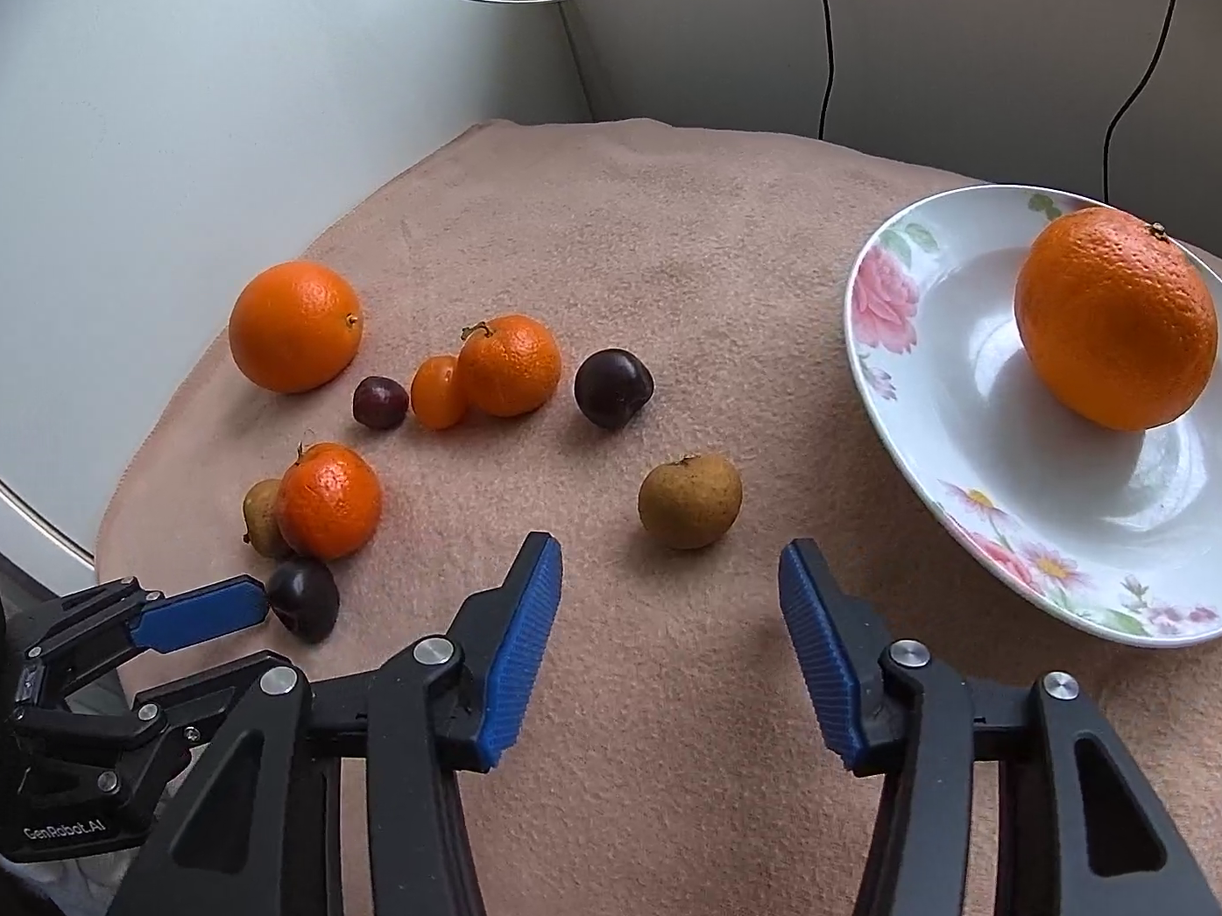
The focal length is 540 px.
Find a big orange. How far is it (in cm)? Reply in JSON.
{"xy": [293, 327], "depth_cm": 20.0}
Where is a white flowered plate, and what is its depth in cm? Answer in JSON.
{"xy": [1091, 489], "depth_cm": 12.3}
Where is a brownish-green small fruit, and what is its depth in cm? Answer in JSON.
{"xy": [688, 501], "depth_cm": 13.4}
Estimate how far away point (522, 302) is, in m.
0.234
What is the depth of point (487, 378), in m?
0.177
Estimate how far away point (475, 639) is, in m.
0.079
